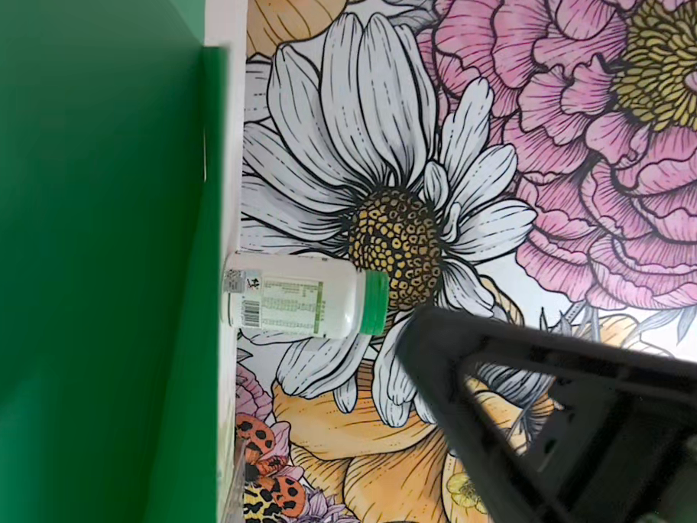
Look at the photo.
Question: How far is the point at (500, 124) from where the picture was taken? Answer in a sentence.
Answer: The depth of the point at (500, 124) is 44.0 cm.

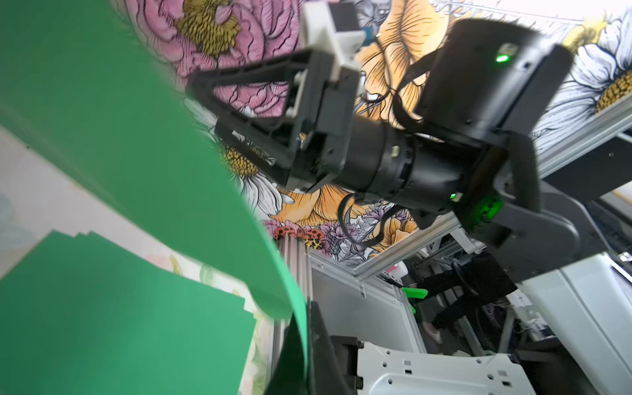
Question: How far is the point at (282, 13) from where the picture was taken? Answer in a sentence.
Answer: The depth of the point at (282, 13) is 32.3 cm.

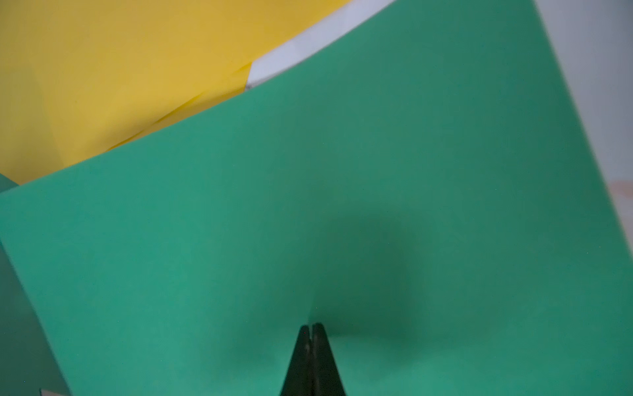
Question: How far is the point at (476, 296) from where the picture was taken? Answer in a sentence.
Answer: The depth of the point at (476, 296) is 8.9 cm.

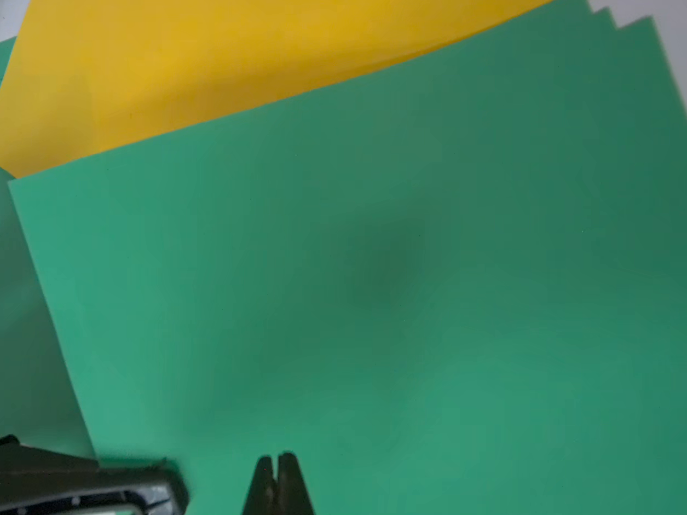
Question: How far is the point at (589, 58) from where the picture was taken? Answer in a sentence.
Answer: The depth of the point at (589, 58) is 14.9 cm.

